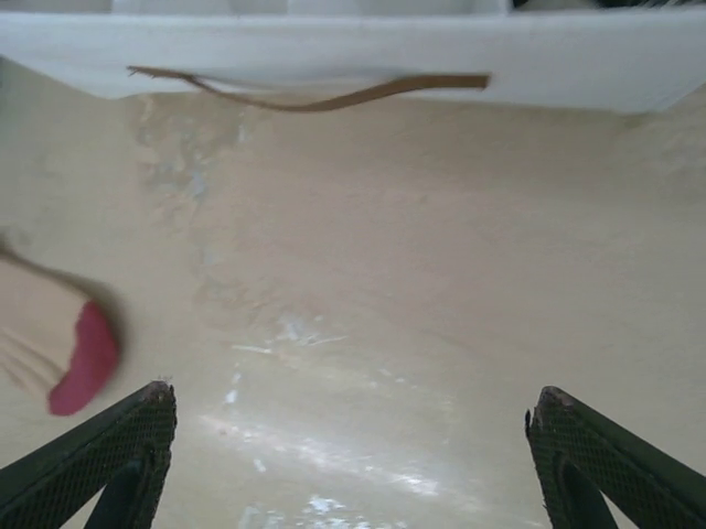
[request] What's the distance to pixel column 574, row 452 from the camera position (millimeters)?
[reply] Roughly 82 millimeters from the viewpoint.
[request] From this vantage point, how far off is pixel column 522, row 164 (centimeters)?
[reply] Roughly 22.6 centimeters.
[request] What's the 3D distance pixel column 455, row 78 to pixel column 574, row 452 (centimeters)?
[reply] About 16.3 centimeters apart.
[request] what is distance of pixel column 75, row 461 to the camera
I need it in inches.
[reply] About 2.6 inches.
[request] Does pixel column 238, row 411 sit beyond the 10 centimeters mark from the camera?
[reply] Yes
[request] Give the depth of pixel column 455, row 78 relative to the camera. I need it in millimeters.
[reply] The depth is 194 millimeters.
